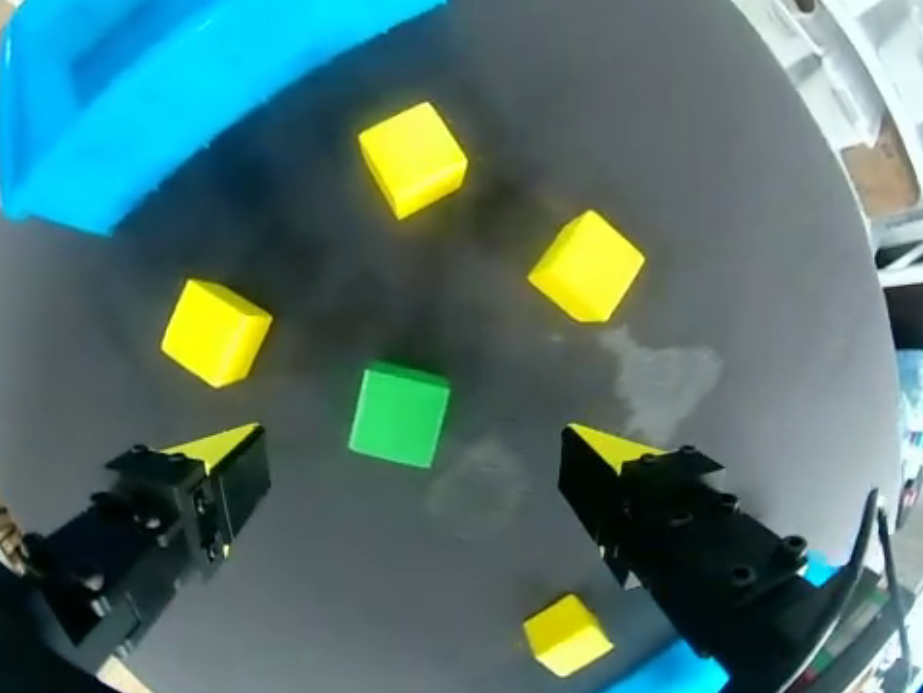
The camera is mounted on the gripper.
- Determine the physical width of the small green cube near (399, 413).
1: 1.7 inches
2: 1.1 inches
- 2
- Where along the depth axis is the small green cube near (399, 413), counting from the camera?
1: 3.3 inches
2: 2.1 inches
3: 5.2 inches
4: 8.2 inches
- 3
